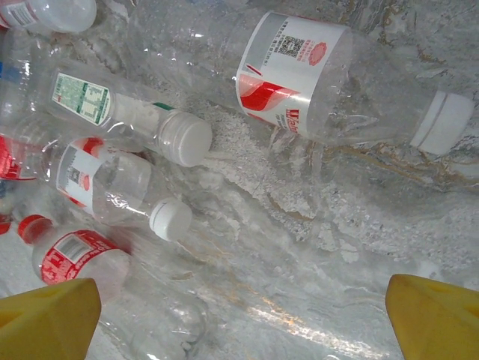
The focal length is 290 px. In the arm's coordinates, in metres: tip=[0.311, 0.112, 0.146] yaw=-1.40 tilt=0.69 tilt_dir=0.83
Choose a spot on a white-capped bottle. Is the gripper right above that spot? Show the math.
White-capped bottle: at (318, 80)
Going straight down, the gripper lands at: (325, 242)
Error right in the image ≈ 0.014 m (measured in the arm's xy plane; from this camera angle, the point appears left of the landing spot)
Error up in the image ≈ 0.092 m
Image right, in the arm's axes = (cos(yaw), sin(yaw)) = (cos(-1.40), sin(-1.40)) = (0.170, -0.985)
Image up, in the arm's axes = (-sin(yaw), cos(yaw)) = (0.985, 0.170)
Move = error right · image right + error up · image up = 0.014 · (0.170, -0.985) + 0.092 · (0.985, 0.170) = (0.093, 0.002) m
Target = tip + move = (0.311, 0.112) + (0.093, 0.002) = (0.404, 0.114) m
Length of the move = √(0.093² + 0.002²) = 0.093 m
Lined up (within 0.02 m)? 0.093 ≥ 0.02, so no
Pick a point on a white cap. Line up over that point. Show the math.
White cap: at (450, 112)
Going straight down, the gripper lands at: (325, 242)
Error right in the image ≈ 0.073 m
Error up in the image ≈ 0.071 m
Image right, in the arm's axes = (cos(yaw), sin(yaw)) = (cos(-1.40), sin(-1.40)) = (0.170, -0.985)
Image up, in the arm's axes = (-sin(yaw), cos(yaw)) = (0.985, 0.170)
Move = error right · image right + error up · image up = 0.073 · (0.170, -0.985) + 0.071 · (0.985, 0.170) = (0.082, -0.060) m
Target = tip + move = (0.311, 0.112) + (0.082, -0.060) = (0.393, 0.052) m
Length of the move = √(0.082² + (-0.060)²) = 0.102 m
Already lined up (within 0.02 m)? 0.102 ≥ 0.02, so no
